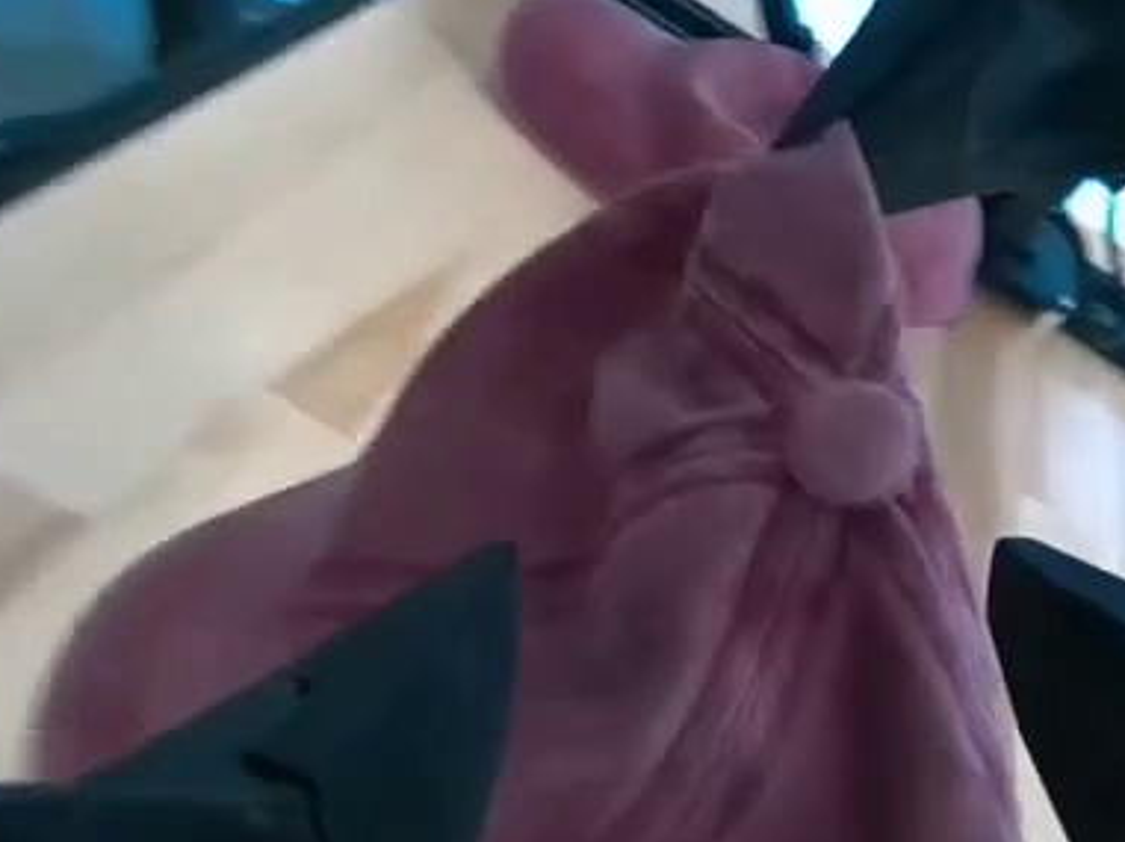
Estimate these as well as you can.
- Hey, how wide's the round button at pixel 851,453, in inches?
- 0.7 in.
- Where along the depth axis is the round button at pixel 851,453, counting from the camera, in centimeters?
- 12.6 cm.
